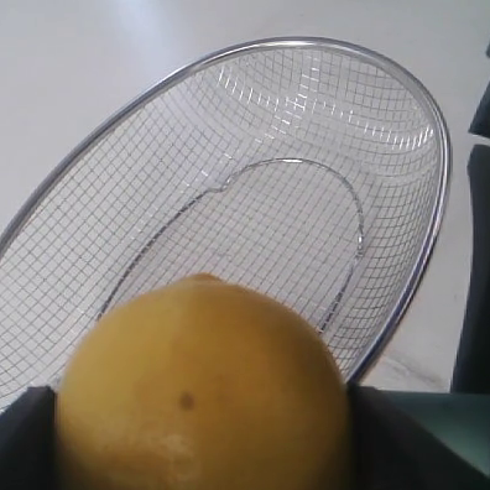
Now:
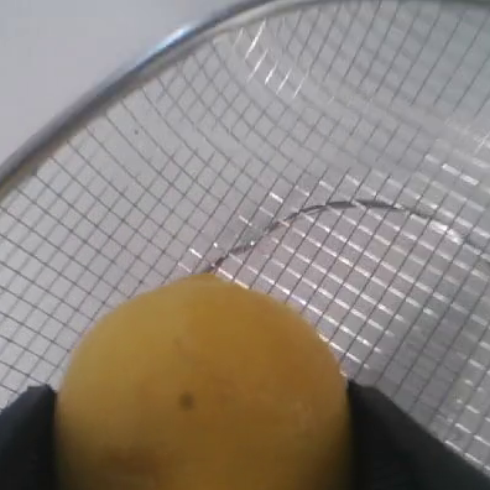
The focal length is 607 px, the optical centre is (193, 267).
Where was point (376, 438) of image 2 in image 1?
on the gripper
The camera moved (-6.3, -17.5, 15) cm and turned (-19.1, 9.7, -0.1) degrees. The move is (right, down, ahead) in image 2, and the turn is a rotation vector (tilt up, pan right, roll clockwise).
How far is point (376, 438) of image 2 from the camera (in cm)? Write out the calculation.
In image 1: it moves with the camera, so can't triangulate
Depth by eye ≈ 9.9 cm
